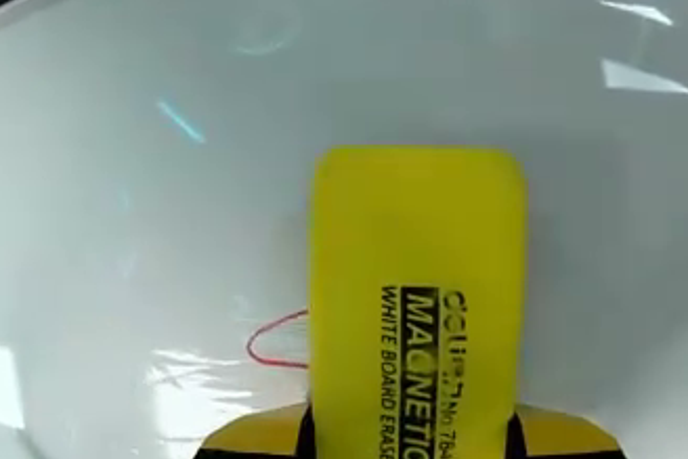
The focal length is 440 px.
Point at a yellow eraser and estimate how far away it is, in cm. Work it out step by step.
Position in the image: (414, 227)
Edges: (311, 356), (517, 356)
Size in the image = 517 - 311 = 206 px
True size: about 4.4 cm
Depth = focal length * true size / size in the image = 440 * 4.4 / 206 = 9.4 cm
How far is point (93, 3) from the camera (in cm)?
13.5
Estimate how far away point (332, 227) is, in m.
0.090
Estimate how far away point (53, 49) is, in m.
0.134
